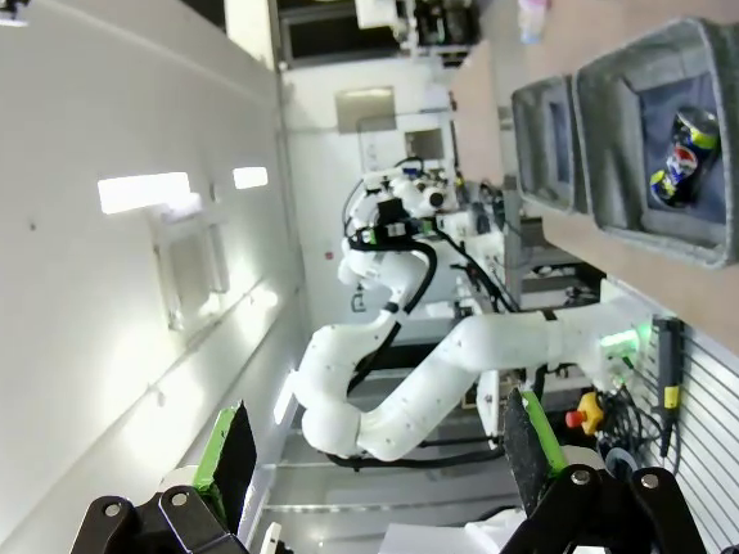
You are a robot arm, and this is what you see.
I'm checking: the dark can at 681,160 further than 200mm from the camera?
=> Yes
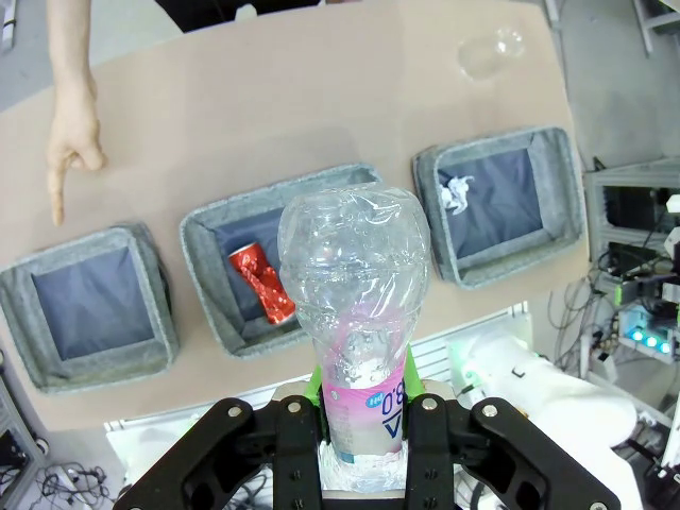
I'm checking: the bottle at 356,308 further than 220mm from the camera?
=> No
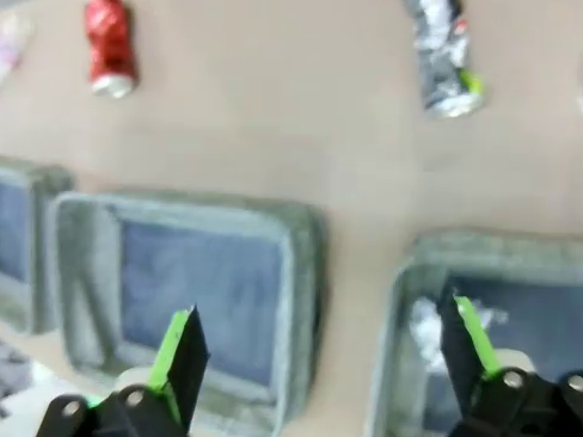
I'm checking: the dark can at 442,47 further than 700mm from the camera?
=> No
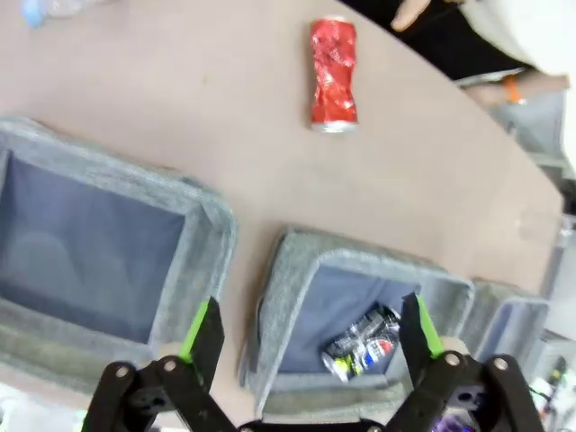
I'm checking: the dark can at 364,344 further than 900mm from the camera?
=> No
